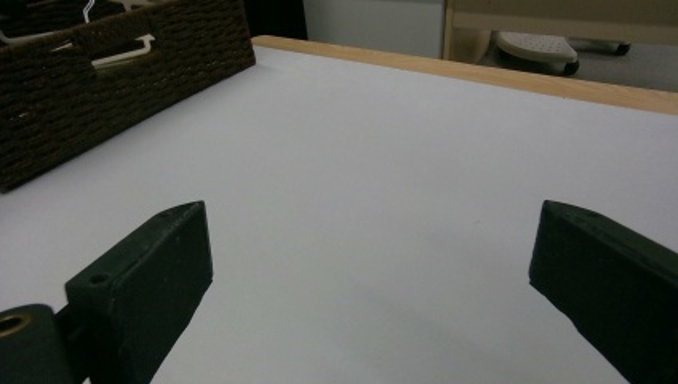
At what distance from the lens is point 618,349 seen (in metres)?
0.072

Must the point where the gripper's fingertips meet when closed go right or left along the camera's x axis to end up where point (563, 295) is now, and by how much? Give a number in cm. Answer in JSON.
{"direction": "right", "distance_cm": 4.6}

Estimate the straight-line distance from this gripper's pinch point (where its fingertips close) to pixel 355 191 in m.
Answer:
0.192

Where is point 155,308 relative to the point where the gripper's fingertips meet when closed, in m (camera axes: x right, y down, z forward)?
(-0.045, 0.017, -0.043)

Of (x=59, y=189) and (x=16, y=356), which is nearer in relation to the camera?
(x=16, y=356)

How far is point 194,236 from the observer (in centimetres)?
8.3

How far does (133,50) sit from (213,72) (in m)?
0.110

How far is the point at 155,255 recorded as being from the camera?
6.9cm

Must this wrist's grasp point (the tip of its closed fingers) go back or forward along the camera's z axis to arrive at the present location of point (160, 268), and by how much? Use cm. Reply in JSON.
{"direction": "back", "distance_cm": 4.2}

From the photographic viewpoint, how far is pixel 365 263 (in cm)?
24.6

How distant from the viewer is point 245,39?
0.529m

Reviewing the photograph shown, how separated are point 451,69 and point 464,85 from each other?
9.3cm

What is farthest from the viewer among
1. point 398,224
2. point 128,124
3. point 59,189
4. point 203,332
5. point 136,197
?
point 128,124

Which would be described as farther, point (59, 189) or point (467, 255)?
point (59, 189)

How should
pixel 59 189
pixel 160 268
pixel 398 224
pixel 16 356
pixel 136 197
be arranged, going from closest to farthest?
1. pixel 16 356
2. pixel 160 268
3. pixel 398 224
4. pixel 136 197
5. pixel 59 189

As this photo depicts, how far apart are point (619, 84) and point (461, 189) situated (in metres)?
1.715

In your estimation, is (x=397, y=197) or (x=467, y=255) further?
(x=397, y=197)

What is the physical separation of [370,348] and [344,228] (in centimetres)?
9.6

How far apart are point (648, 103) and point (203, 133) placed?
1.651 feet

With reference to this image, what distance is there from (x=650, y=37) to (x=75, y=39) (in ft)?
4.844

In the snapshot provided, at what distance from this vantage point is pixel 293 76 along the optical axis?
50.9cm

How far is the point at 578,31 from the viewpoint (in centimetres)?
118.1

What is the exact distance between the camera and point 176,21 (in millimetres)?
442

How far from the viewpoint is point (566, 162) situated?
29.7 cm

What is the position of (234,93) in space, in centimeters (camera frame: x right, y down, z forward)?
(-14.6, -13.7, 48.6)

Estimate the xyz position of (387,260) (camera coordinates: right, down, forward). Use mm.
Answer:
(35, 48, 245)

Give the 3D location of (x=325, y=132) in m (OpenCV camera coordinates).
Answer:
(-0.014, -0.065, 0.381)
